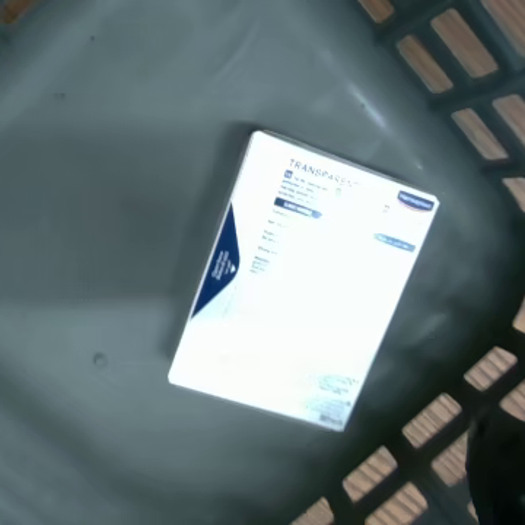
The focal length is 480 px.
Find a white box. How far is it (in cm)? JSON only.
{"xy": [308, 277], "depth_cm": 19.9}
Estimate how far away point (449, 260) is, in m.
0.22
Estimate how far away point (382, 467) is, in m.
0.22
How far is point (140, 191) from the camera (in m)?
0.20
